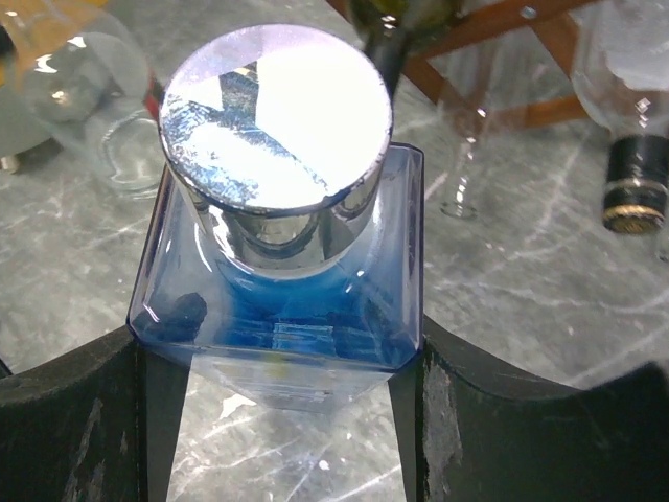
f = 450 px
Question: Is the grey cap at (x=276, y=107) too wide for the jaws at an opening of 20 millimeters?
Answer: Yes

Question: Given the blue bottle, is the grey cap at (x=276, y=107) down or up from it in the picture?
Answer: Up

